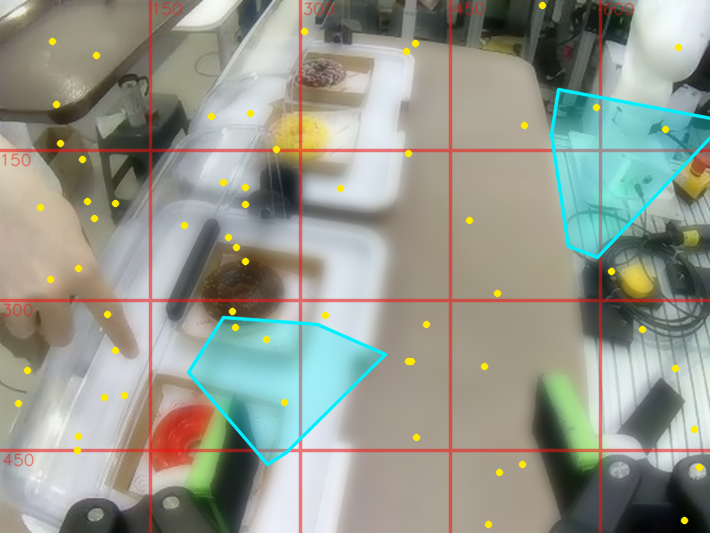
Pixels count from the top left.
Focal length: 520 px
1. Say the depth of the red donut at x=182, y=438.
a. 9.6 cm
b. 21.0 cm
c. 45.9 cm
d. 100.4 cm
c. 45.9 cm
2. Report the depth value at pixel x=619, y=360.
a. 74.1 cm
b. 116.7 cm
a. 74.1 cm
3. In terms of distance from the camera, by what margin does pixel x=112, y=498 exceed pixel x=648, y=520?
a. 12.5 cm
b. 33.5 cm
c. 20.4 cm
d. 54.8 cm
b. 33.5 cm
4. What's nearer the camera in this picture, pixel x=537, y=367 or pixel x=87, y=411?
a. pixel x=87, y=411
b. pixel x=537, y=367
a. pixel x=87, y=411
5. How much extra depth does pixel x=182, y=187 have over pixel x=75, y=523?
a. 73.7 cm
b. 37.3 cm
b. 37.3 cm
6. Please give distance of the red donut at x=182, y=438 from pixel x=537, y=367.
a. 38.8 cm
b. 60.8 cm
a. 38.8 cm
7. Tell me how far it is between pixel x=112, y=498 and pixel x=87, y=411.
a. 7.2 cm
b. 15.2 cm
b. 15.2 cm
